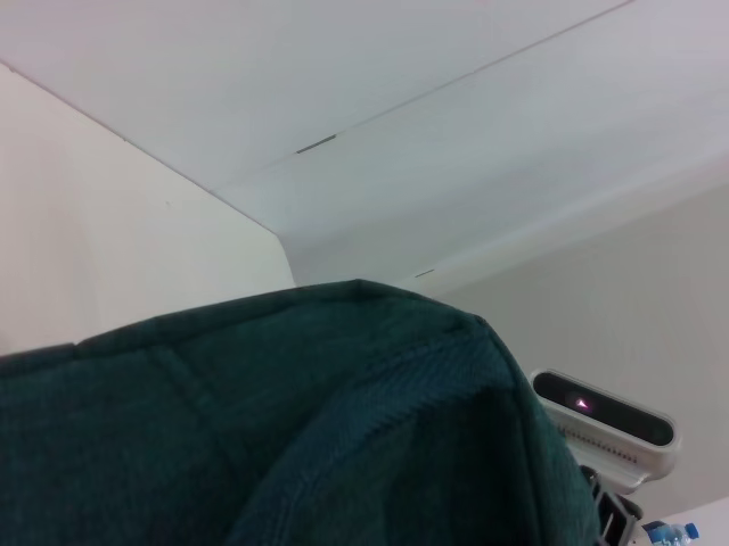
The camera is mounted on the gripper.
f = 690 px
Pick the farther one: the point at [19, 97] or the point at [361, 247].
The point at [361, 247]
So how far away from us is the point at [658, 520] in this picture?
1.458 m
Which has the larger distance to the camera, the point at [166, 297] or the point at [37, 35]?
The point at [166, 297]
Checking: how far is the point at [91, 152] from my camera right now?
0.528 m
